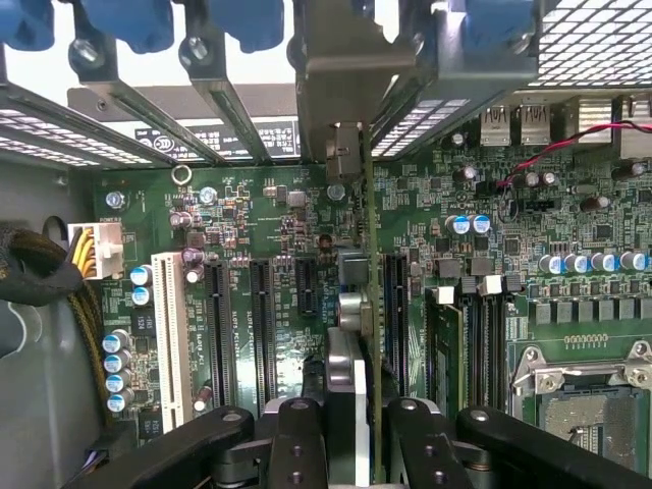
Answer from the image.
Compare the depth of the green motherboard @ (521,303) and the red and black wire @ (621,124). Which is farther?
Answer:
The green motherboard
